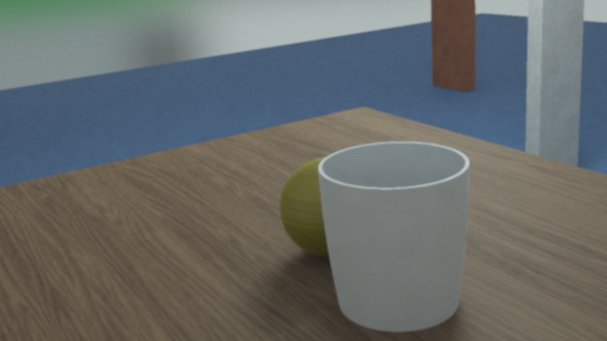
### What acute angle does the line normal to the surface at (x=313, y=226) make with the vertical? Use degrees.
About 90°.

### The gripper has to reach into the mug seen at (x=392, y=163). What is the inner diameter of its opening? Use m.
About 0.079 meters.

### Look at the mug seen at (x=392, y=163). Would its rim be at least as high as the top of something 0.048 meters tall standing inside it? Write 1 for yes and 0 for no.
1

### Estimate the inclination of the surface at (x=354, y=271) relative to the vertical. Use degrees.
About 6°.

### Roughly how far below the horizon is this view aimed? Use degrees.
About 18°.

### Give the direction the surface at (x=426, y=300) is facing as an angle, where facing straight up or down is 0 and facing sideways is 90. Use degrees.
About 83°.

